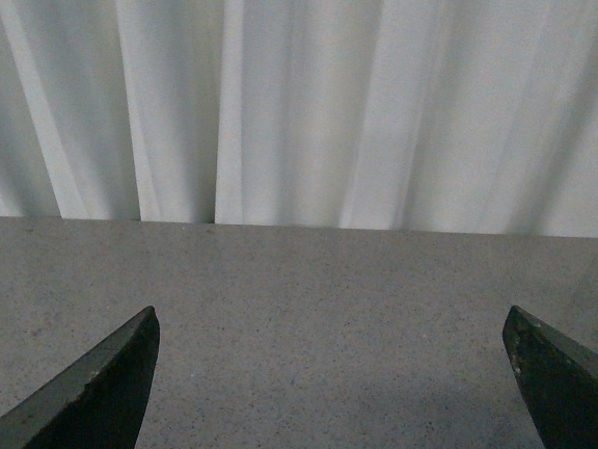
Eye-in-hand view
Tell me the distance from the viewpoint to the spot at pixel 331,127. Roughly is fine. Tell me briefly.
That's 60 cm.

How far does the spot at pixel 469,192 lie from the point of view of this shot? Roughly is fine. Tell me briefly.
It's roughly 65 cm from the lens.

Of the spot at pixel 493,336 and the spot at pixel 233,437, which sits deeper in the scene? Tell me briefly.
Probably the spot at pixel 493,336.

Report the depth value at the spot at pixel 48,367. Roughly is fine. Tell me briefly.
Looks like 41 cm.

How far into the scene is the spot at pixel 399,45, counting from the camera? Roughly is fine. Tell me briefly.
About 53 cm.

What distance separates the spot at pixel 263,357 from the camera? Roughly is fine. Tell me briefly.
Depth: 43 cm.

